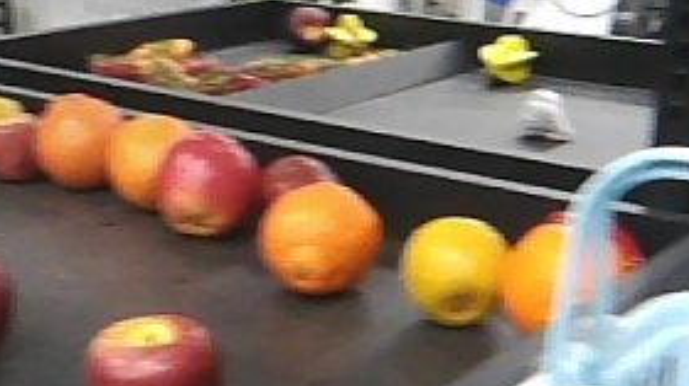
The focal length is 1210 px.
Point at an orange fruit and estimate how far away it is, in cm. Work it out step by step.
Position in the image: (323, 237)
Edges: (278, 278), (360, 196)
Apparent size = sqrt((360 - 278)^2 + (278 - 196)^2) = 116 px
Actual size: about 9.4 cm
Distance = focal length * actual size / apparent size = 1210 * 9.4 / 116 = 98.1 cm
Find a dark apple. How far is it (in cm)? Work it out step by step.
Position in the image: (153, 367)
Edges: (87, 381), (220, 381)
Apparent size = 220 - 87 = 133 px
Actual size: about 7.7 cm
Distance = focal length * actual size / apparent size = 1210 * 7.7 / 133 = 70.1 cm
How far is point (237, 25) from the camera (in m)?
2.13
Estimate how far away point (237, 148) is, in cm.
113.0
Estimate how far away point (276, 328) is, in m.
0.94
